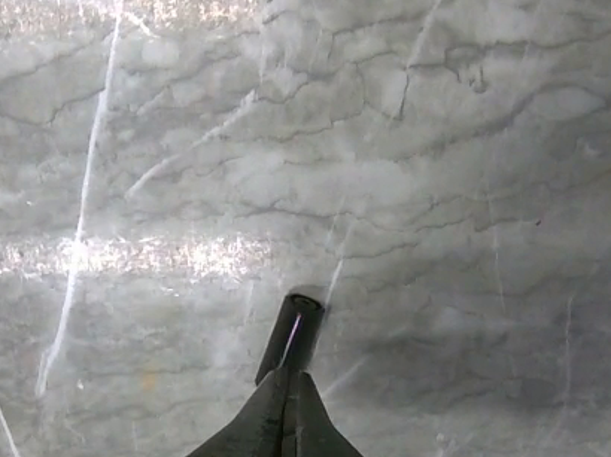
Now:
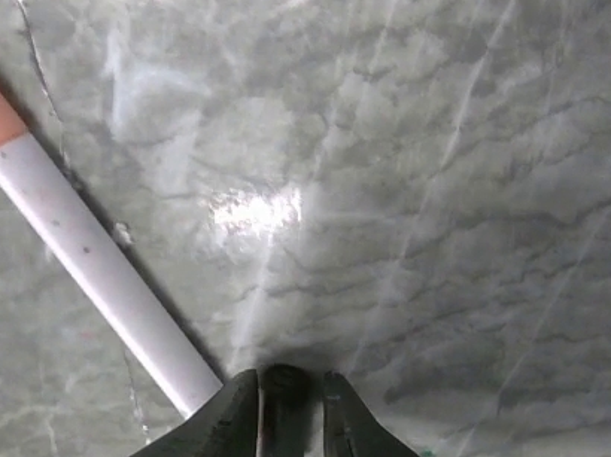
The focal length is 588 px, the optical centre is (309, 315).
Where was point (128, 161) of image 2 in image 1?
out of view
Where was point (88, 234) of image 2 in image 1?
out of view
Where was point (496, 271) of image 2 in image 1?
out of view
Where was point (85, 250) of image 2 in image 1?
out of view
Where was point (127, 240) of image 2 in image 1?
out of view
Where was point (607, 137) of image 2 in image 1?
out of view
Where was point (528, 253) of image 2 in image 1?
out of view
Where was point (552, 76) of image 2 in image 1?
out of view
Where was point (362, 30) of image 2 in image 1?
out of view
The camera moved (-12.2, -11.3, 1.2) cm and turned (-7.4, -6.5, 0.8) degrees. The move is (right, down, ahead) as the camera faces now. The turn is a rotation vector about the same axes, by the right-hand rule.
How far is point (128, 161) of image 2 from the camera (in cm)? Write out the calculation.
Match in image 1: out of view, so can't triangulate
Depth ≈ 13.2 cm
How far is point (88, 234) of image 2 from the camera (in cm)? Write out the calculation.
Match in image 1: out of view, so can't triangulate
Depth ≈ 13.6 cm
